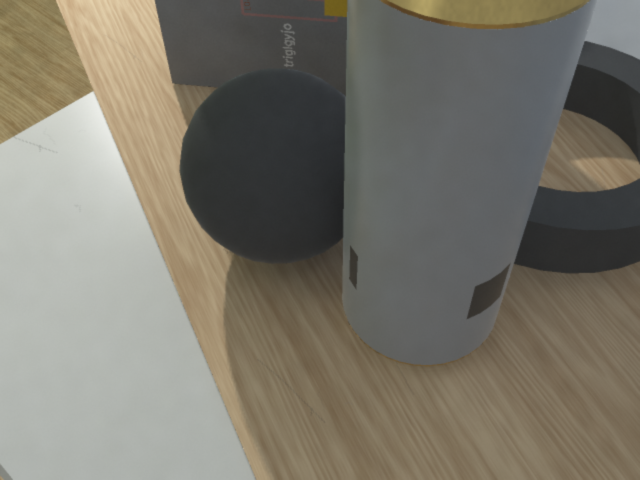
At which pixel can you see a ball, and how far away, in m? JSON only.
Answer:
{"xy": [268, 165], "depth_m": 0.213}

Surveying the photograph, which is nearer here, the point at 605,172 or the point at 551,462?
the point at 551,462

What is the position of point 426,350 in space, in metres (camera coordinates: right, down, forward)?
(0.033, 0.034, 0.222)

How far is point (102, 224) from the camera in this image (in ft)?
0.908

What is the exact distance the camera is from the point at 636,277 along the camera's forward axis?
0.256 metres

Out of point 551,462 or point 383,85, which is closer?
point 383,85

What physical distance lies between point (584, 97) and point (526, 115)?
0.565 ft

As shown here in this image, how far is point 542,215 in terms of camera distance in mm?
243

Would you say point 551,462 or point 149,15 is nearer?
point 551,462

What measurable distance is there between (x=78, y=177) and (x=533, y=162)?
0.641ft

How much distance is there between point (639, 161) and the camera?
0.292 m

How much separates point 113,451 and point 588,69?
0.234 metres

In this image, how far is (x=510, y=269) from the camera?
210 mm

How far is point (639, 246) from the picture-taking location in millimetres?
251

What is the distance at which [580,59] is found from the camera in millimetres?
299

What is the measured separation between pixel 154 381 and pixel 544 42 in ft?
0.525

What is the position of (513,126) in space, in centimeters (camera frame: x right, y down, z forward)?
(4.2, -2.4, 15.3)

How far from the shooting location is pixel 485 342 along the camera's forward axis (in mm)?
239
